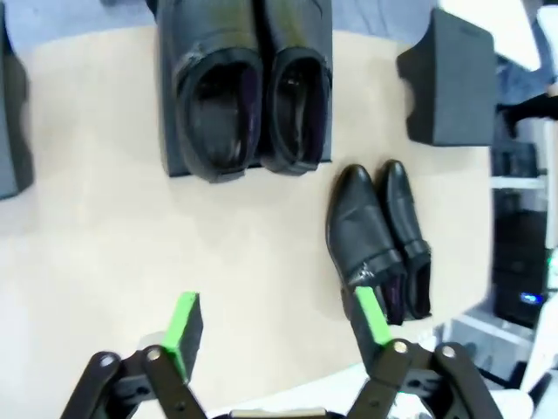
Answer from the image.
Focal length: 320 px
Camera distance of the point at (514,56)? Looks like 27.6 in.
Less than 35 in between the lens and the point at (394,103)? yes
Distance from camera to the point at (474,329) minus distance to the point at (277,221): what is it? Roughly 63.7 in.
